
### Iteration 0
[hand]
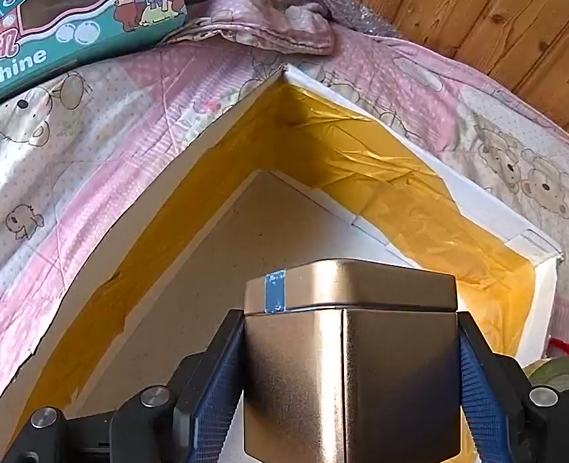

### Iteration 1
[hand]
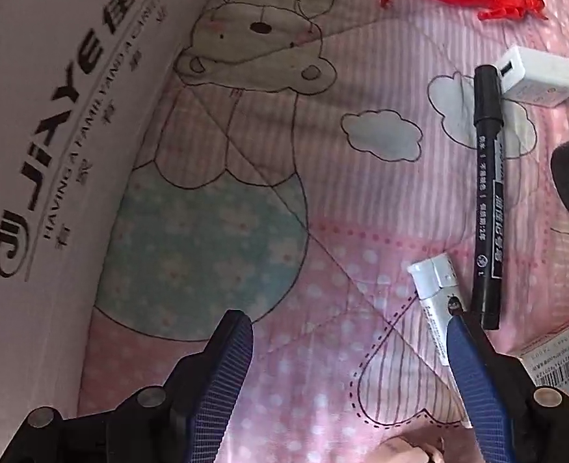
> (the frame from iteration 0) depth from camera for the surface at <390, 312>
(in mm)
roughly 87 mm
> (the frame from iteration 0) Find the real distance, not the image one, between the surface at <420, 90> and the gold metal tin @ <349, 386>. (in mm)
roughly 424 mm
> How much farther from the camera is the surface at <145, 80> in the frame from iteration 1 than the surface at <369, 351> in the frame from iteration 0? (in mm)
59 mm
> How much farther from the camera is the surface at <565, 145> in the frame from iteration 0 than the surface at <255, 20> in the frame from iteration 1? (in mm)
244 mm
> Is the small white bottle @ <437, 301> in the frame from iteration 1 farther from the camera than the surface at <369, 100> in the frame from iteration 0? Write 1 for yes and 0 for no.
0
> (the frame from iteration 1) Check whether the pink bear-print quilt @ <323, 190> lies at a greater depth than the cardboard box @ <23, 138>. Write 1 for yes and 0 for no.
1
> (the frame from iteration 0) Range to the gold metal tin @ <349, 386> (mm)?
roughly 78 mm
